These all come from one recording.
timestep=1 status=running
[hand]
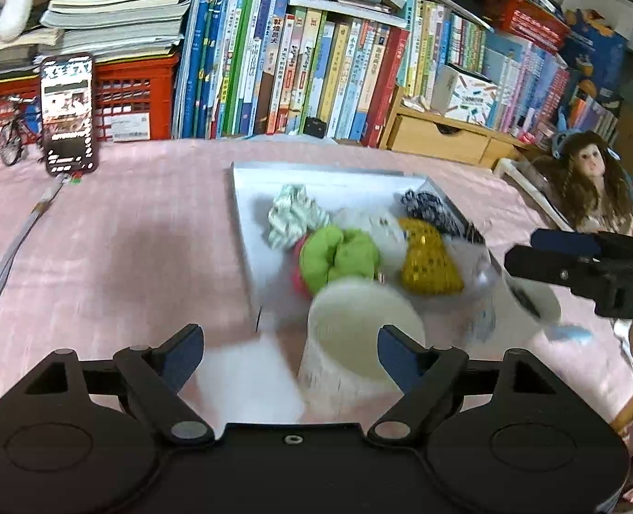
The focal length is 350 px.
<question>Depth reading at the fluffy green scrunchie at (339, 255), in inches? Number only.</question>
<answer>11.4</answer>
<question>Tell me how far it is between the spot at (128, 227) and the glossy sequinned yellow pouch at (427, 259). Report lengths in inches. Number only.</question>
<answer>12.2</answer>
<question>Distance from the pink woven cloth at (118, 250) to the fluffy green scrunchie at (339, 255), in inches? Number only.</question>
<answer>8.2</answer>
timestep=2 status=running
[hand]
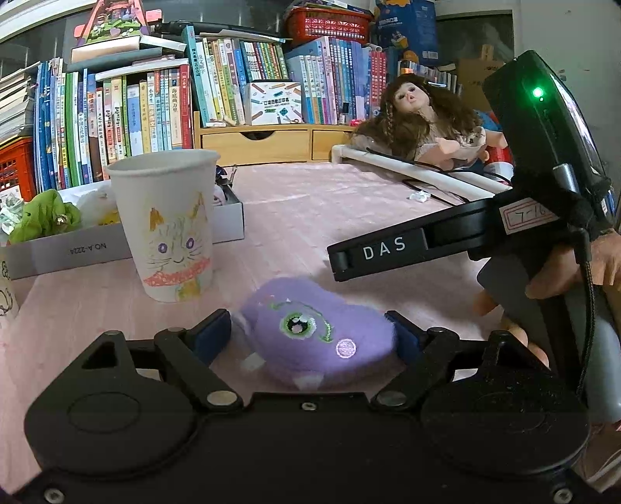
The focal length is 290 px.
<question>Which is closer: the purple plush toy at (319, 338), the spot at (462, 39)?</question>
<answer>purple plush toy at (319, 338)</answer>
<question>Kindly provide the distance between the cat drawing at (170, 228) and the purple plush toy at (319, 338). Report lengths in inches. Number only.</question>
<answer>3.9</answer>
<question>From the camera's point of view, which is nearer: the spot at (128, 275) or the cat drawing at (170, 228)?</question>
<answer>cat drawing at (170, 228)</answer>
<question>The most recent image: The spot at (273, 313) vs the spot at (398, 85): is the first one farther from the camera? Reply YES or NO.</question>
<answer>NO.</answer>
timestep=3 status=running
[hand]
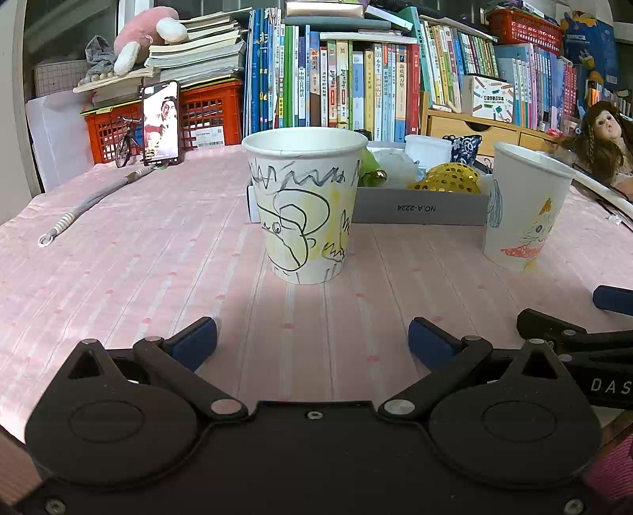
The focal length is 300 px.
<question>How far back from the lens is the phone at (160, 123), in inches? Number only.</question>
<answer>17.5</answer>
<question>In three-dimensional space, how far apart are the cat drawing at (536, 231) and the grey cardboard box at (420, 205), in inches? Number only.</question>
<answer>4.2</answer>
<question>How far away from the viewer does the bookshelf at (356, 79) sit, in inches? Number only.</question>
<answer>21.2</answer>
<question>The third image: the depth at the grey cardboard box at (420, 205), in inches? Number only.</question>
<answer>9.7</answer>
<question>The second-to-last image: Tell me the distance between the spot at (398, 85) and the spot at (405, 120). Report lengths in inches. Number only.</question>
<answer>3.2</answer>
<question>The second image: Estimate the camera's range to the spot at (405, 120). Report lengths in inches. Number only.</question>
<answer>18.0</answer>
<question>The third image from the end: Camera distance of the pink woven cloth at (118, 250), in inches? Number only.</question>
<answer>11.7</answer>
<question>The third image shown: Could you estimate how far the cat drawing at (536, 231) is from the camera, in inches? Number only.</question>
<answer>6.8</answer>
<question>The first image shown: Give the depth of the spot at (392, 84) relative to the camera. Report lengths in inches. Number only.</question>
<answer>20.4</answer>
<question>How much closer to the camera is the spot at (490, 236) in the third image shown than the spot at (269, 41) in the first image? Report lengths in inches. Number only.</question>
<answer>9.2</answer>
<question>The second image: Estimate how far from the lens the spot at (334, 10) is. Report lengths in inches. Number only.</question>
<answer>21.1</answer>
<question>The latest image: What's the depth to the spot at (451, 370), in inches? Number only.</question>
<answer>2.9</answer>
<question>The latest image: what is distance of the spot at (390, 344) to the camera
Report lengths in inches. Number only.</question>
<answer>5.7</answer>
